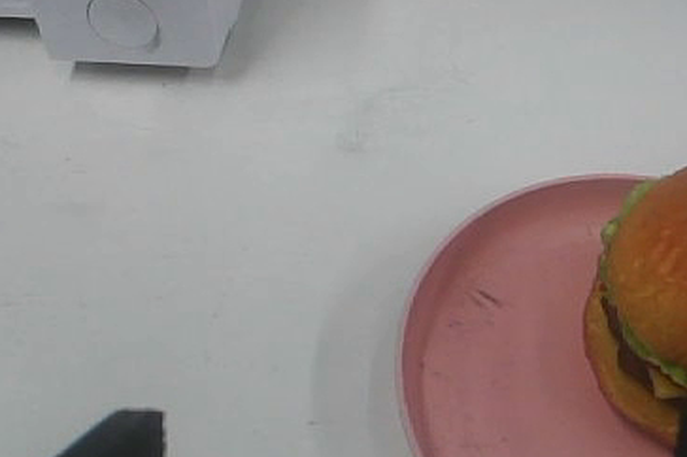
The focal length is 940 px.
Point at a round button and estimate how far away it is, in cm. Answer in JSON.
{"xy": [123, 19], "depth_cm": 49.7}
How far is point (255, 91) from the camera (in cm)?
53.3
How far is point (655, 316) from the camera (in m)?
0.334
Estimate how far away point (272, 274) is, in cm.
44.7
